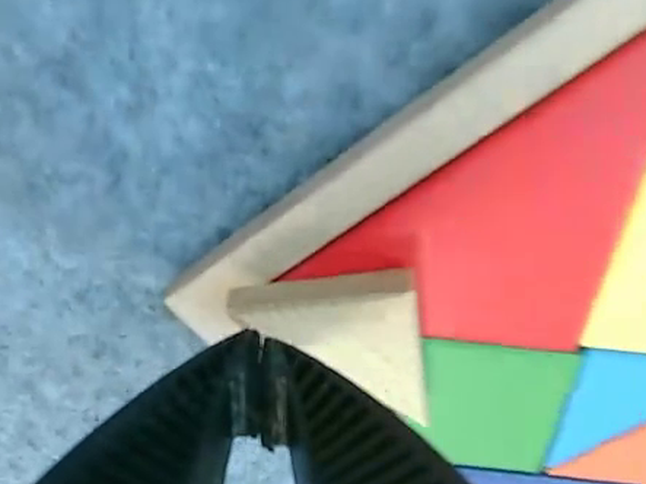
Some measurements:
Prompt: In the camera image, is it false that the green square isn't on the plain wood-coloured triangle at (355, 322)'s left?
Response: No

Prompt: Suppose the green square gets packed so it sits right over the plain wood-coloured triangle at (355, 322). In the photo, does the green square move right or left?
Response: Left

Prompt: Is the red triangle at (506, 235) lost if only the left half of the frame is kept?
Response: Yes

